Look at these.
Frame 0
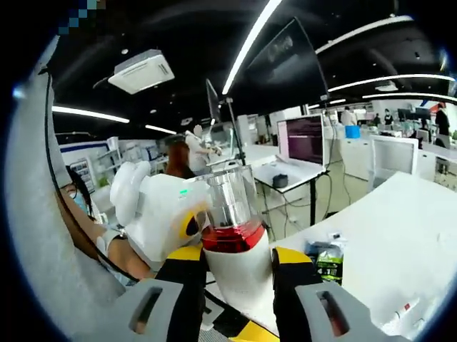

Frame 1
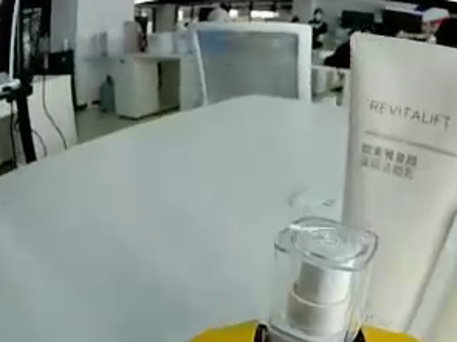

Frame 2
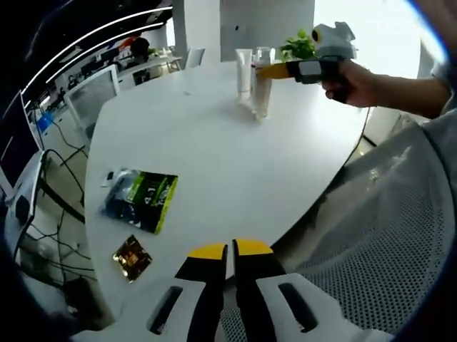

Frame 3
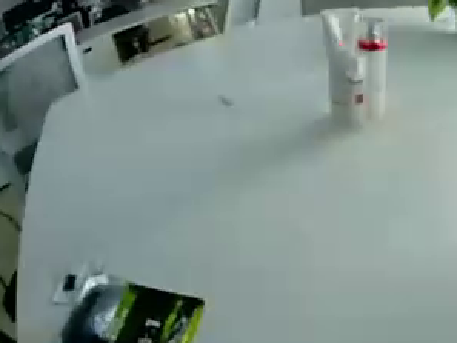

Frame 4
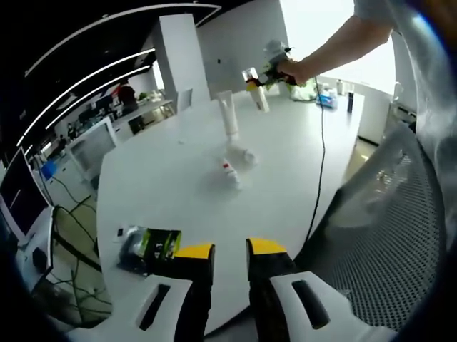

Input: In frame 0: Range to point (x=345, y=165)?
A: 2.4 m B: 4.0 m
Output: A
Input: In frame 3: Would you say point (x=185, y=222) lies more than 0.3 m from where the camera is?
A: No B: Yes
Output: B
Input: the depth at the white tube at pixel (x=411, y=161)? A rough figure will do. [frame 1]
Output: 0.1 m
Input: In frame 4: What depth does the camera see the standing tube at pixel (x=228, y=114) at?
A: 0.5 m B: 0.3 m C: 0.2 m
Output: A
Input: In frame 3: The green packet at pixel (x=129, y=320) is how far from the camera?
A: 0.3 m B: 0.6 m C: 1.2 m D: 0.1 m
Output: A
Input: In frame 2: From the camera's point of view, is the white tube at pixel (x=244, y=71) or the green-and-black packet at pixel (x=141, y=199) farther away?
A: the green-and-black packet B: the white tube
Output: B
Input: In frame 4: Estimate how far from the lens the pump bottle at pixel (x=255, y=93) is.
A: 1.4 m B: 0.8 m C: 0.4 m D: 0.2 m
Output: C
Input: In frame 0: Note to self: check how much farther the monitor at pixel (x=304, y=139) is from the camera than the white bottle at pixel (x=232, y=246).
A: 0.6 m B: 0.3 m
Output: A
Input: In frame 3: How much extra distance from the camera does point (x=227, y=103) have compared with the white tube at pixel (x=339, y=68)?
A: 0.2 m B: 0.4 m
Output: A
